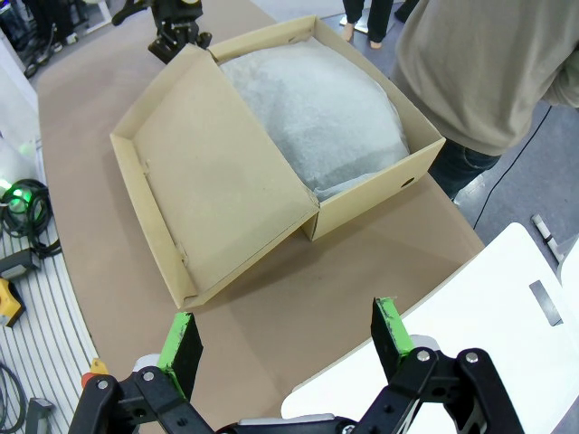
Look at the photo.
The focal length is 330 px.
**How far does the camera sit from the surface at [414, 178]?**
45.8 cm.

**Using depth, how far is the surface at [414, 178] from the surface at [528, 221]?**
100.5 cm.

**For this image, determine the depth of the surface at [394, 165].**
37.1 cm.

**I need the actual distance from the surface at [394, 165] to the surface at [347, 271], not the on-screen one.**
15.1 cm.

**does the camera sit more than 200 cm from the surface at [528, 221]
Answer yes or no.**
No.

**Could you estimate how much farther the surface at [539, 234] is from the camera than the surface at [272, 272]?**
59.1 cm.

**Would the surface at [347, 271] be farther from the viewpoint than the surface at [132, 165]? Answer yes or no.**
No.

